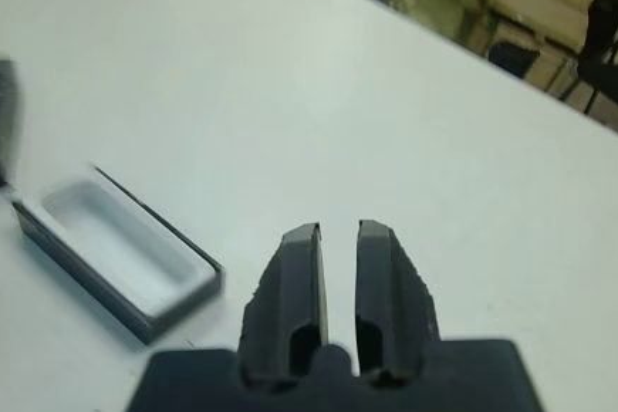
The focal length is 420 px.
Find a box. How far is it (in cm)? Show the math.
Location: (122, 252)
Edge pixels: (80, 285), (148, 211)
Size in the image = sqrt((148 - 80)^2 + (285 - 211)^2) = 100 px
Real size ≈ 5.1 cm
Distance = focal length * real size / size in the image = 420 * 5.1 / 100 = 21.4 cm
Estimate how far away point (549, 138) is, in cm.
49.5
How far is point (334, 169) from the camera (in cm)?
34.3
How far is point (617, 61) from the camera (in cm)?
201.6
